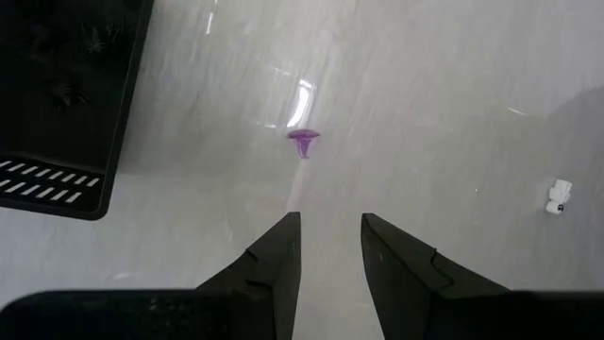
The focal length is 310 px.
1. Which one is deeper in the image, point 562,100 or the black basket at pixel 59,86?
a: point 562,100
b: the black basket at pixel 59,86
a: point 562,100
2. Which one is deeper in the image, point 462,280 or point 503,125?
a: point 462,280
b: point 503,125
b: point 503,125
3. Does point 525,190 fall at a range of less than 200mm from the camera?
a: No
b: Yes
a: No
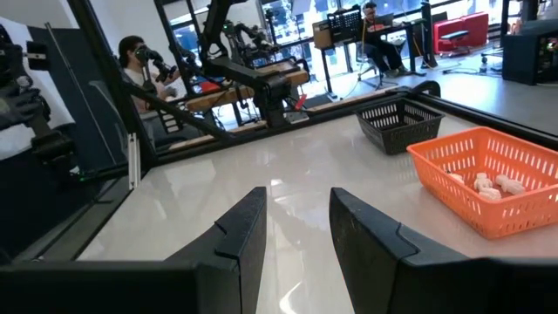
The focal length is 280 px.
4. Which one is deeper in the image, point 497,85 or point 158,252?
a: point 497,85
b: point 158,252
a: point 497,85
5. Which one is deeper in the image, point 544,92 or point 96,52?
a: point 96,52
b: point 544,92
b: point 544,92
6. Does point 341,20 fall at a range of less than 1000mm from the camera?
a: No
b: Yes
a: No
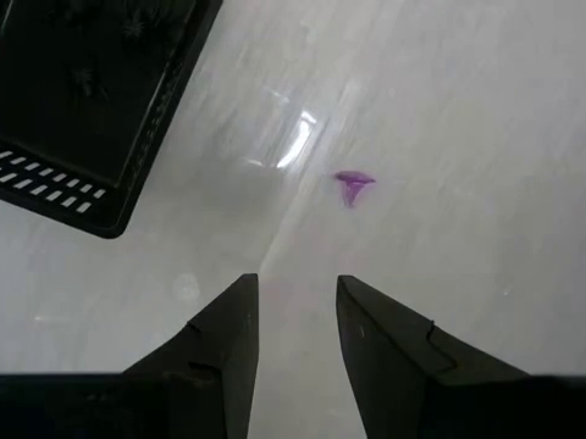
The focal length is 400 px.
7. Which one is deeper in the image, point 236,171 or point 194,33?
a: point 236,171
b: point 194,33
a: point 236,171
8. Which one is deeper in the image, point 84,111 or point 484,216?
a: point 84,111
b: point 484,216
b: point 484,216
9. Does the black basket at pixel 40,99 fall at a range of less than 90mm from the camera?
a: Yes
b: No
b: No
